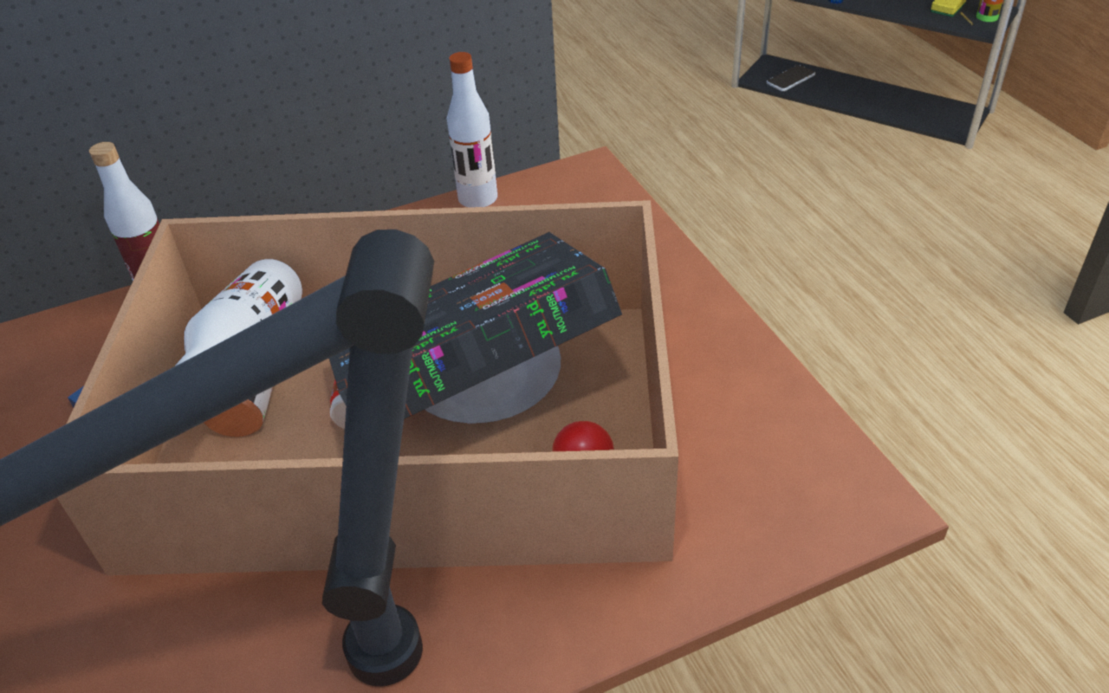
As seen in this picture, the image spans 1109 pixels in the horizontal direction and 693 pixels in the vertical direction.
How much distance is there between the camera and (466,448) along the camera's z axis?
3.835ft

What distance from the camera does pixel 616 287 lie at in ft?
4.267

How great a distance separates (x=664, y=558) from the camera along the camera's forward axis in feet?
3.427

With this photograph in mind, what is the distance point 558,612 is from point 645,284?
403 mm

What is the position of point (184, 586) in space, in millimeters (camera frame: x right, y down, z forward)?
(-388, 251, 1056)

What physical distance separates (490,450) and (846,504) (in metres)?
0.400

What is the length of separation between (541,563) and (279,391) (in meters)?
0.419

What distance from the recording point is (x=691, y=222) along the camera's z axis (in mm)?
2592

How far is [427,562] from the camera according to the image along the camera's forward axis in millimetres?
1052

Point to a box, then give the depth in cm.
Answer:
(501, 318), 101.1 cm

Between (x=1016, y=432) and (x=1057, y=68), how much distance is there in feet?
4.130

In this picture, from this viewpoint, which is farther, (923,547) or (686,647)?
(923,547)

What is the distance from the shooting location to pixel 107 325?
136.1 cm

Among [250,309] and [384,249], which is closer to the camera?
[384,249]

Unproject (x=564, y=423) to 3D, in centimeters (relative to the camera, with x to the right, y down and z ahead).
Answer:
(1.2, 9.1, 118.9)

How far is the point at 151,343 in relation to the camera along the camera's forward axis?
1174 mm

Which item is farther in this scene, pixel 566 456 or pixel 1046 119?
pixel 1046 119

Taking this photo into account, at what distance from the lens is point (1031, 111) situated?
2.884 meters
